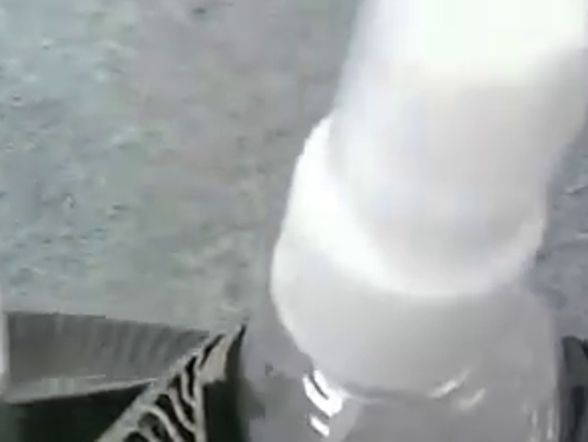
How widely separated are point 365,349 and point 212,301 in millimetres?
260

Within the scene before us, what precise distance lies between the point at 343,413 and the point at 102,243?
28.0 cm

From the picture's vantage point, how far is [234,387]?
123 millimetres

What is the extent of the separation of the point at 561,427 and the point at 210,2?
380 millimetres

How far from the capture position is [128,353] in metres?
0.191

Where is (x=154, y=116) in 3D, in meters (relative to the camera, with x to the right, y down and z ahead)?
(-0.062, -0.047, 0.417)

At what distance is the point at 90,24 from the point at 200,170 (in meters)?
0.114

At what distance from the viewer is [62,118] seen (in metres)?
0.422

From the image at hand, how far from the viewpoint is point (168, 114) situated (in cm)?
41.7

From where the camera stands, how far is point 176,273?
365 millimetres

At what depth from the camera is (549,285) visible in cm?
34.0

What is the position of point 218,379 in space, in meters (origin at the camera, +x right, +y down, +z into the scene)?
(-0.010, 0.020, 0.120)

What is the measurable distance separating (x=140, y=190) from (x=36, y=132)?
0.060m

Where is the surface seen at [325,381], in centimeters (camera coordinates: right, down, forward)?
(0.4, 1.9, 10.8)

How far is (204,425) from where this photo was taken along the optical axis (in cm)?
11.3

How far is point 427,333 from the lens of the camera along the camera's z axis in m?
0.094

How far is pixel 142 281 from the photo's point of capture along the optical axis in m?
0.365
